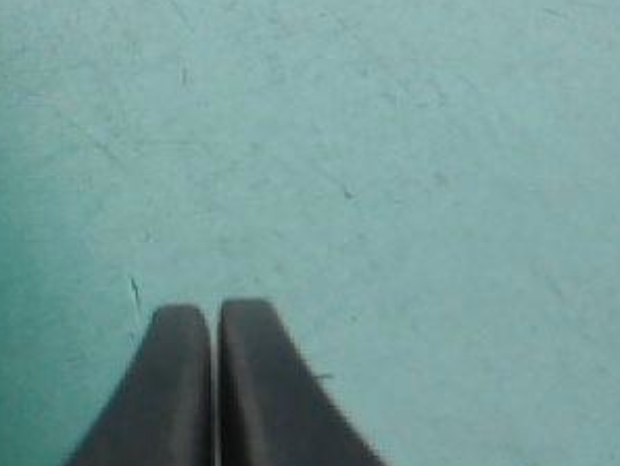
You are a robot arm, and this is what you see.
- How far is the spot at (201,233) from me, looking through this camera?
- Around 280 millimeters.
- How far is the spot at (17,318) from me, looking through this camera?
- Around 267 millimeters.
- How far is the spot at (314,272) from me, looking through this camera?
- Around 276 millimeters.
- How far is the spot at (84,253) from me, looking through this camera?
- Around 276 millimeters.
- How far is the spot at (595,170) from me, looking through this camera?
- Around 293 millimeters.
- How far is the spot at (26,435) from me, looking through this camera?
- Around 253 millimeters.
